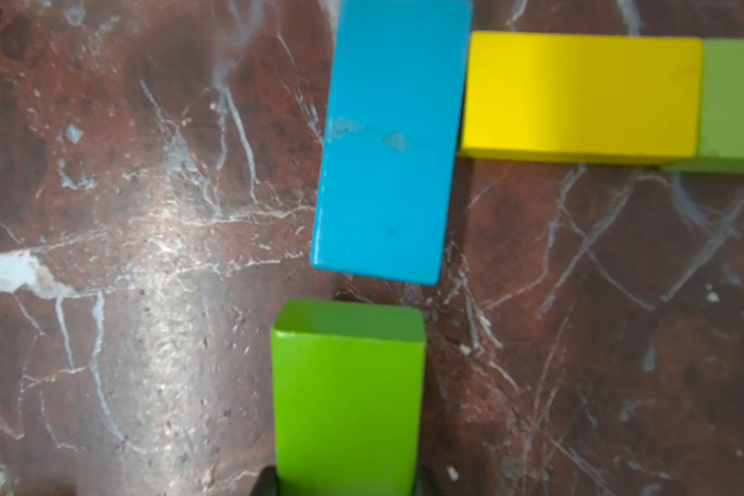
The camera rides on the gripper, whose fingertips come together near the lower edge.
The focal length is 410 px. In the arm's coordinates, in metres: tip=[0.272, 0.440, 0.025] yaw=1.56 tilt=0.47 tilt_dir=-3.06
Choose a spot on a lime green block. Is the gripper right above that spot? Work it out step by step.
Lime green block: pixel (346, 350)
Spot straight below the gripper: (346, 483)
Gap right in the image ≈ 0.001 m
Gap up in the image ≈ 0.034 m
Image right, in the arm's axes = (cos(yaw), sin(yaw)) = (cos(1.56), sin(1.56)) = (0.011, 1.000)
Image up, in the arm's axes = (-sin(yaw), cos(yaw)) = (-1.000, 0.011)
Move = gap right × image right + gap up × image up = 0.001 × (0.011, 1.000) + 0.034 × (-1.000, 0.011) = (-0.034, 0.001) m
New position = tip + move = (0.272, 0.440) + (-0.034, 0.001) = (0.238, 0.441) m
Length of the move = √((-0.034)² + 0.001²) = 0.034 m
Lined up (within 0.02 m)? 0.034 ≥ 0.02, so no
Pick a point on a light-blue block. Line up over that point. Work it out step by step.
Light-blue block: pixel (402, 37)
Spot straight below the gripper: (346, 483)
Gap right in the image ≈ 0.012 m
Gap up in the image ≈ 0.095 m
Image right, in the arm's axes = (cos(yaw), sin(yaw)) = (cos(1.56), sin(1.56)) = (0.011, 1.000)
Image up, in the arm's axes = (-sin(yaw), cos(yaw)) = (-1.000, 0.011)
Move = gap right × image right + gap up × image up = 0.012 × (0.011, 1.000) + 0.095 × (-1.000, 0.011) = (-0.095, 0.013) m
New position = tip + move = (0.272, 0.440) + (-0.095, 0.013) = (0.177, 0.453) m
Length of the move = √((-0.095)² + 0.013²) = 0.096 m
Already lined up (within 0.02 m)? 0.096 ≥ 0.02, so no
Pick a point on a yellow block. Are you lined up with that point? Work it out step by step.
Yellow block: pixel (564, 98)
Spot straight below the gripper: (346, 483)
Gap right in the image ≈ 0.048 m
Gap up in the image ≈ 0.084 m
Image right, in the arm's axes = (cos(yaw), sin(yaw)) = (cos(1.56), sin(1.56)) = (0.011, 1.000)
Image up, in the arm's axes = (-sin(yaw), cos(yaw)) = (-1.000, 0.011)
Move = gap right × image right + gap up × image up = 0.048 × (0.011, 1.000) + 0.084 × (-1.000, 0.011) = (-0.083, 0.049) m
New position = tip + move = (0.272, 0.440) + (-0.083, 0.049) = (0.189, 0.489) m
Length of the move = √((-0.083)² + 0.049²) = 0.096 m
Lined up (within 0.02 m)? 0.096 ≥ 0.02, so no
